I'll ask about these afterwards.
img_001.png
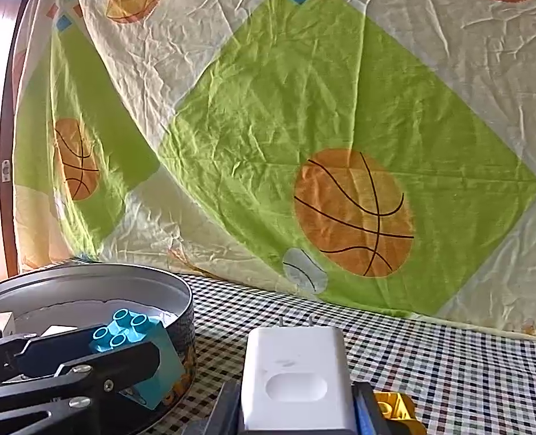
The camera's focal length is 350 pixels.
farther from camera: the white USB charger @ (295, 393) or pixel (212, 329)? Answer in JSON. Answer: {"estimate": "pixel (212, 329)"}
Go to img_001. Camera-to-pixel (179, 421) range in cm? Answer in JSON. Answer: {"estimate_cm": 22.1}
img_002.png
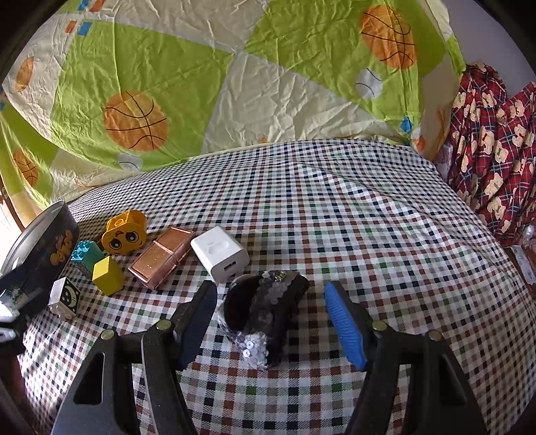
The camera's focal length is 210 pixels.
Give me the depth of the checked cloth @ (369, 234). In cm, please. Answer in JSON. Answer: {"estimate_cm": 19.5}
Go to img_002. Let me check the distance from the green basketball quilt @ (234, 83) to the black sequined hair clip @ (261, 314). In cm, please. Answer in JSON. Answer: {"estimate_cm": 37.7}
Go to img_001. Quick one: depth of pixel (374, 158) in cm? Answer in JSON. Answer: {"estimate_cm": 40.3}
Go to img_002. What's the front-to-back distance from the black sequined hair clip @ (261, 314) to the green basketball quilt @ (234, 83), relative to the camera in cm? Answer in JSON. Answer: {"estimate_cm": 20.1}
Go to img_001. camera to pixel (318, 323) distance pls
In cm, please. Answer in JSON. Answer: {"estimate_cm": 40.4}
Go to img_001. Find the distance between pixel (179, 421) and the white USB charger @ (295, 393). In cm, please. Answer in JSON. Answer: {"estimate_cm": 17.1}
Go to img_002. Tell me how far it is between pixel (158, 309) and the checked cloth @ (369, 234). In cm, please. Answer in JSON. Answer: {"estimate_cm": 21.5}
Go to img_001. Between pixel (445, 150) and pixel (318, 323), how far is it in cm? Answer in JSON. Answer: {"estimate_cm": 25.7}
